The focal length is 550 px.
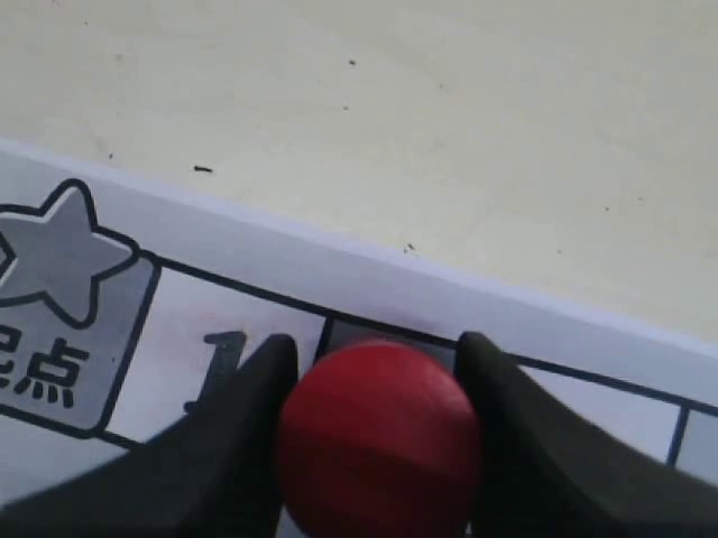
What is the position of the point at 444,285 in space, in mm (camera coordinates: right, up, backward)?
(23, -10, -146)

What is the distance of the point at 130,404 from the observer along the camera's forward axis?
0.468 ft

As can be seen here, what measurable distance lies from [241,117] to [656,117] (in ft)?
0.373

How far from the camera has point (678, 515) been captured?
2.05 inches

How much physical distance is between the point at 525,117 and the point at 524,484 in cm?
10.9

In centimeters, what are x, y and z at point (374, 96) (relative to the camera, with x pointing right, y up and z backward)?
(0.4, 4.2, -15.3)

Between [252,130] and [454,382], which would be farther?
[252,130]

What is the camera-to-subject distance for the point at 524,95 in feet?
0.503

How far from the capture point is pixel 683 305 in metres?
0.146

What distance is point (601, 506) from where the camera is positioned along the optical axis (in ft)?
0.181

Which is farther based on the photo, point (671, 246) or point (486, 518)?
point (671, 246)

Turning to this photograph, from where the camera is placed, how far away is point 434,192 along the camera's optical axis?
15.0cm

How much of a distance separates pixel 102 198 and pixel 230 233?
35mm

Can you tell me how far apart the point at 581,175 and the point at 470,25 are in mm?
52

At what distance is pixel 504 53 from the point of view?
15.5 cm

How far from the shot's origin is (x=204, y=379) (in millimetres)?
143

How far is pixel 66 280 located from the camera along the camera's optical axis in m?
0.146

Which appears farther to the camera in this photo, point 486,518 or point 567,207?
point 567,207

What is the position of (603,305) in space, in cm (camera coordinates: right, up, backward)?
(6.4, -1.5, -14.5)

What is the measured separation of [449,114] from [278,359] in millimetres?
85
